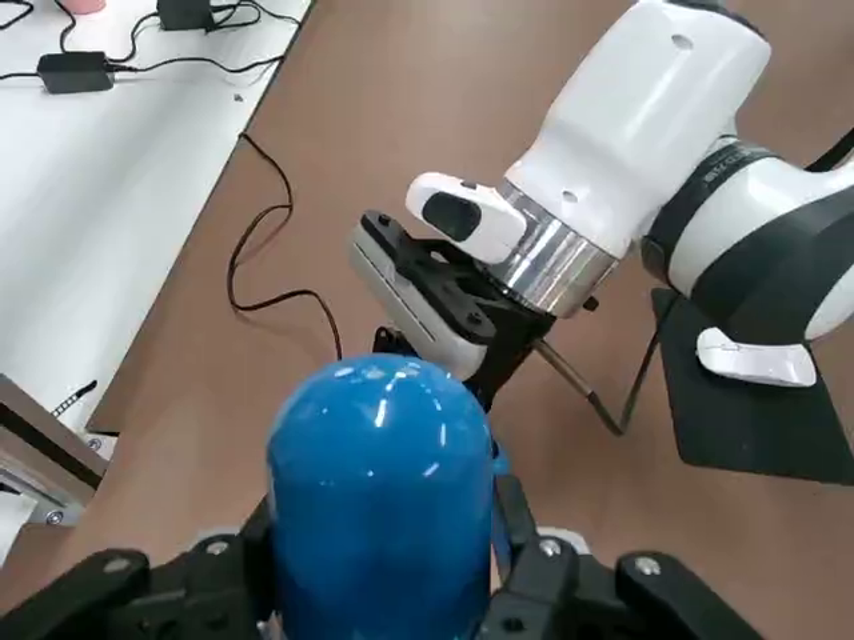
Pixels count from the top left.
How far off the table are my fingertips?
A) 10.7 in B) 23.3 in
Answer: A) 10.7 in
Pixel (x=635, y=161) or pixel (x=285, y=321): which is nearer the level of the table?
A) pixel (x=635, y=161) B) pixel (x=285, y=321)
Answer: B) pixel (x=285, y=321)
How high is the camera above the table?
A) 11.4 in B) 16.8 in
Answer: B) 16.8 in
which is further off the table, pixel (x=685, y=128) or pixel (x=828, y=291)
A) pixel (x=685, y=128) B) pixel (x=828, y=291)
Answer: A) pixel (x=685, y=128)
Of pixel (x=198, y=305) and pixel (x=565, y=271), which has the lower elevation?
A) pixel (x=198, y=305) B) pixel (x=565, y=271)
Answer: A) pixel (x=198, y=305)
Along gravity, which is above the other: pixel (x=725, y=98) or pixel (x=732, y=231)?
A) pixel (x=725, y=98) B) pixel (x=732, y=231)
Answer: A) pixel (x=725, y=98)
